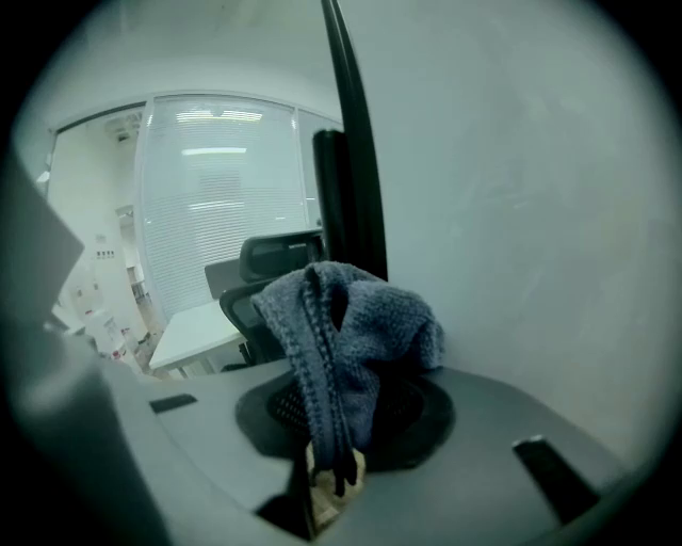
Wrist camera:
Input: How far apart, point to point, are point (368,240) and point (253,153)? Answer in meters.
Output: About 1.518 meters apart.
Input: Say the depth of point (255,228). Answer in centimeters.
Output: I'd estimate 114.9 centimeters.
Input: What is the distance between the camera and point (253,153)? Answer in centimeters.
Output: That's 102.1 centimeters.
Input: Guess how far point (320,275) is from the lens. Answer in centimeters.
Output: Depth: 7.9 centimeters.
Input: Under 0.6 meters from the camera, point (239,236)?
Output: No.
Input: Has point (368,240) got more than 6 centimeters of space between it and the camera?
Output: Yes.
